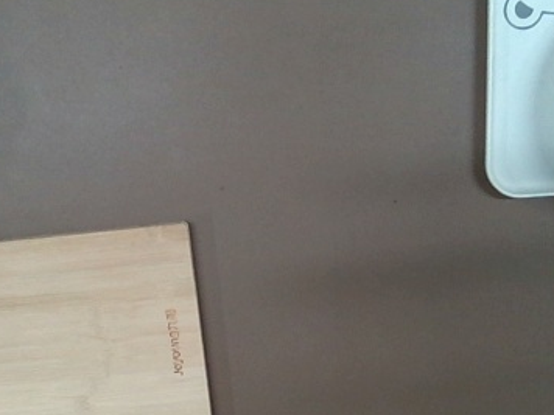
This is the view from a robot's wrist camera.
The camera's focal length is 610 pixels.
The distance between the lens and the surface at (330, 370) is 61.5 centimeters.
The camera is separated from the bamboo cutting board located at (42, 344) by 58.3 centimeters.
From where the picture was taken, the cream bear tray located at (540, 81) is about 58.8 centimeters away.
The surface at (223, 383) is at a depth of 61.0 centimeters.
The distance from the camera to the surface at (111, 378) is 59.3 centimeters.
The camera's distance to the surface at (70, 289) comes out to 57.8 centimeters.
